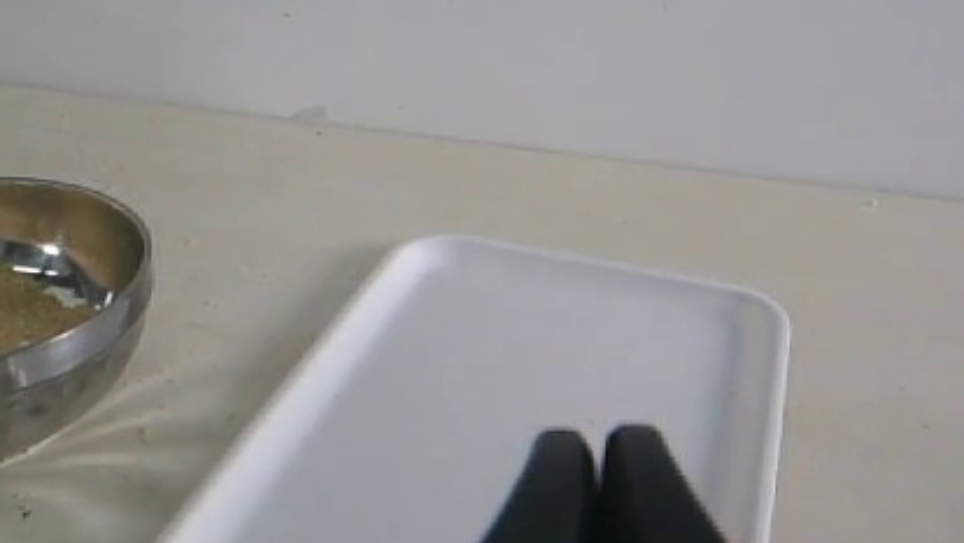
By how much, and which way, is the white tray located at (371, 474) off to the side of the gripper?
A: left: 8.5 cm B: right: 8.5 cm

A

how far forward must the claw go to be level with the white tray
A: 6.5 cm B: 3.2 cm C: 13.2 cm D: 26.8 cm

D

